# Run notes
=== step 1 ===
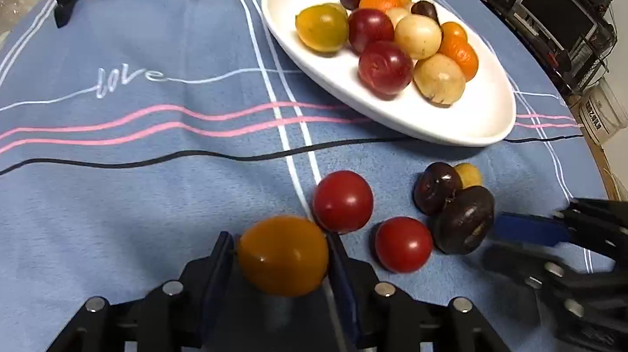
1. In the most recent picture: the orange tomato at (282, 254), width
Probably around 0.038 meters.
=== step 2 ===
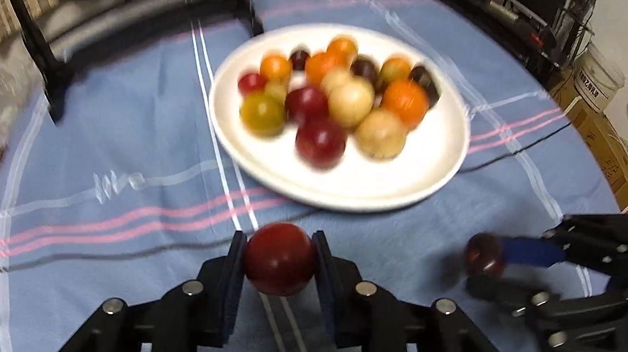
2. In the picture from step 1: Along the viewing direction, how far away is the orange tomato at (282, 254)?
Estimated at 0.100 meters.
